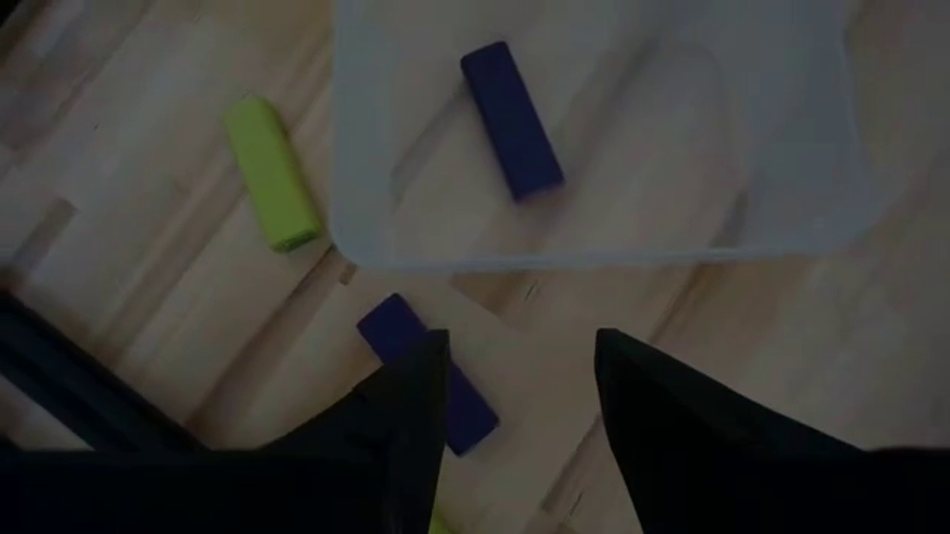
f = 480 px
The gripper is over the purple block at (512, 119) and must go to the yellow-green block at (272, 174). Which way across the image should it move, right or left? left
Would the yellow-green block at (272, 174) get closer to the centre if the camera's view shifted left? yes
